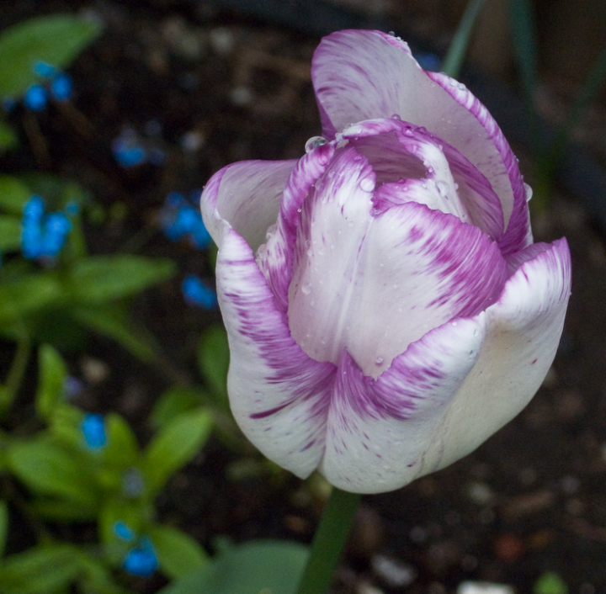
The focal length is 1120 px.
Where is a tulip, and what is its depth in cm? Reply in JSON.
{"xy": [383, 276], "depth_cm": 15.5}
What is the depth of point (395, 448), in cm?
15.7
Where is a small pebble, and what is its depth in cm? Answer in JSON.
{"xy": [393, 571], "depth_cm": 31.9}
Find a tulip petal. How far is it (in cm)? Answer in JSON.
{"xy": [270, 366], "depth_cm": 15.6}
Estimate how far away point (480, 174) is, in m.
0.162
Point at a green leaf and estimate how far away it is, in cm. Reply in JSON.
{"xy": [247, 570], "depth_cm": 24.4}
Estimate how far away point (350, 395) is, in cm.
15.7
